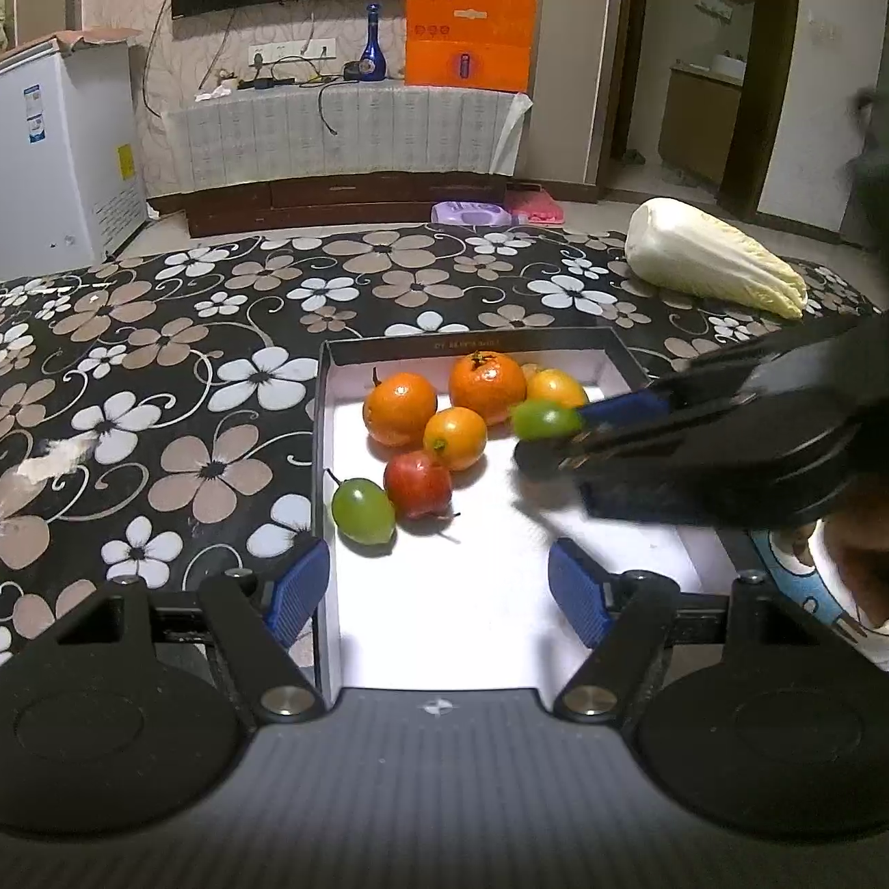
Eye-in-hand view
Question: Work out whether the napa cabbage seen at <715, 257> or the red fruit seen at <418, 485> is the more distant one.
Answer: the napa cabbage

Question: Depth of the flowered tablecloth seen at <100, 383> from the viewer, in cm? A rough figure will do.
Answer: 31 cm

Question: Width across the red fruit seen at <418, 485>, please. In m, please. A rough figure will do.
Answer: 0.03 m

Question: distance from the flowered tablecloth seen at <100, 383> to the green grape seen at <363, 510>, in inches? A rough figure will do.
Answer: 9 in

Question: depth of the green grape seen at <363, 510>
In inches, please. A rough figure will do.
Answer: 9 in

